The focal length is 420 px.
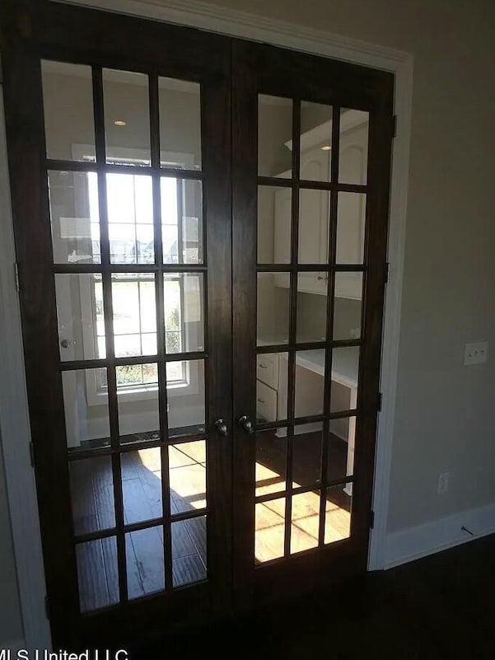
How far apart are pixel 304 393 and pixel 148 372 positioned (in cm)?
70

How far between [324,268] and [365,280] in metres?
0.23

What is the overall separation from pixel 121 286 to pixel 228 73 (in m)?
0.88

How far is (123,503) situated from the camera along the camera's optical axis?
1645mm

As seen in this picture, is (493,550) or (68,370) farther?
(493,550)

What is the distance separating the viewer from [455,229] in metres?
2.10

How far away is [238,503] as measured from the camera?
182 cm

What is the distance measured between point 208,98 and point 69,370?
1113 millimetres

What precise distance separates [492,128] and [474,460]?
5.79 ft

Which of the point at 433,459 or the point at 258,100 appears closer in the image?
the point at 258,100

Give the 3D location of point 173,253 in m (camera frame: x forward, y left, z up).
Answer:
(1.61, 0.28, 0.29)

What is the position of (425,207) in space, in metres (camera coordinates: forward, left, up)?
(2.00, -0.84, 0.58)

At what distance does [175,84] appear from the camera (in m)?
1.55

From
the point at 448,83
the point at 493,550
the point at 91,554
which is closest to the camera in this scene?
the point at 91,554

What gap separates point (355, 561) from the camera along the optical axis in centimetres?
212

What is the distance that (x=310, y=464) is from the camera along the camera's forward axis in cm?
195

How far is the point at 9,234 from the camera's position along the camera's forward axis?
4.54 feet

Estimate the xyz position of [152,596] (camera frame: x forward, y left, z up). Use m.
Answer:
(1.74, 0.39, -1.11)

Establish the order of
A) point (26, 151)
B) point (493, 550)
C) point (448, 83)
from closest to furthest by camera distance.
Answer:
point (26, 151) → point (448, 83) → point (493, 550)

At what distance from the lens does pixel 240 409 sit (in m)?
1.76

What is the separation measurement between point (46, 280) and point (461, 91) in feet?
6.63

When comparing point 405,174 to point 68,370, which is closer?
point 68,370

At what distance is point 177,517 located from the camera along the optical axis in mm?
1735
